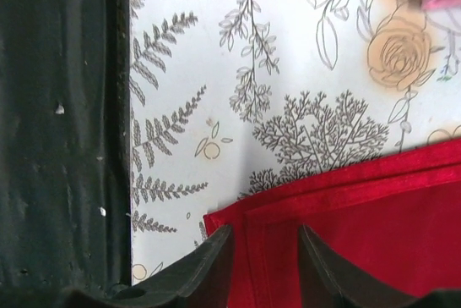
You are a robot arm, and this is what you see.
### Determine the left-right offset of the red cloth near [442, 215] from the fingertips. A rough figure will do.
It comes to 8 centimeters right.

